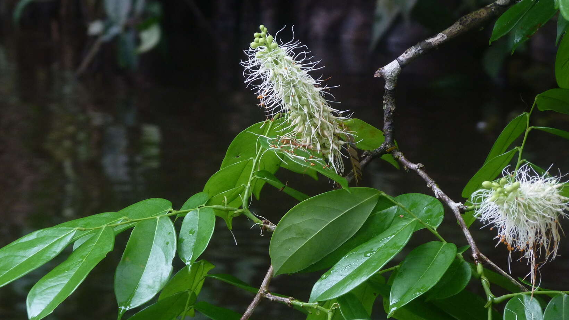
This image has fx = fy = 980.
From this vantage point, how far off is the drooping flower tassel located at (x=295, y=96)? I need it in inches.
Its depth is about 25.7 in.

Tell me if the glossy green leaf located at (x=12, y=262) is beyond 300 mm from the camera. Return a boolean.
true

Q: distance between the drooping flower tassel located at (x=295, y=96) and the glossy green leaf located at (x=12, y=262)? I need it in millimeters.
I get 211 mm.

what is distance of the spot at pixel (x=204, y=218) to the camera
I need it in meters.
I'd estimate 0.607 m.

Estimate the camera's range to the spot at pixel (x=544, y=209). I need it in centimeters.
That's 61.6 cm.

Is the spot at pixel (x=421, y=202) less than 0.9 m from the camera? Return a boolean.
true

